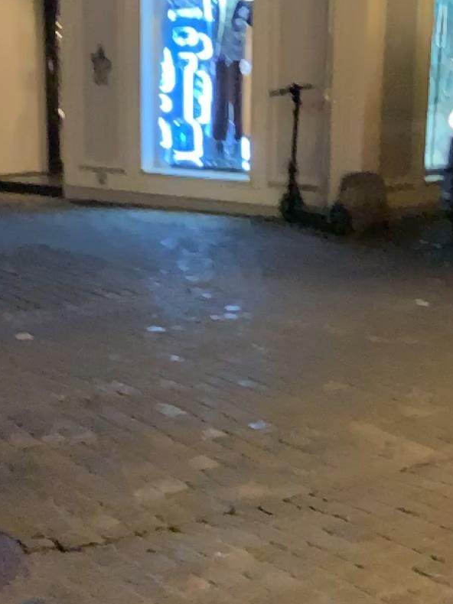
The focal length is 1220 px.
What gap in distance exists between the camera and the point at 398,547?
3475 millimetres

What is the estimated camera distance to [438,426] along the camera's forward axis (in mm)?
4666

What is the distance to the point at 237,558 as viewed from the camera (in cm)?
342

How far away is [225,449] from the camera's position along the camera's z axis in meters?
4.39
